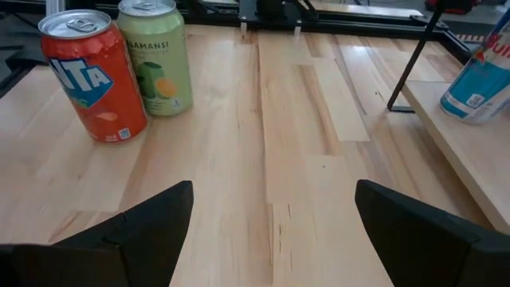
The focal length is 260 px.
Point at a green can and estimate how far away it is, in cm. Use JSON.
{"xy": [149, 21], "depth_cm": 24.0}
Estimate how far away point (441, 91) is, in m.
0.33
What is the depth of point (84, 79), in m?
0.22
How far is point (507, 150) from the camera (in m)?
0.26
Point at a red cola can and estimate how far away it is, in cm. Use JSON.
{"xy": [82, 42], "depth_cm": 20.8}
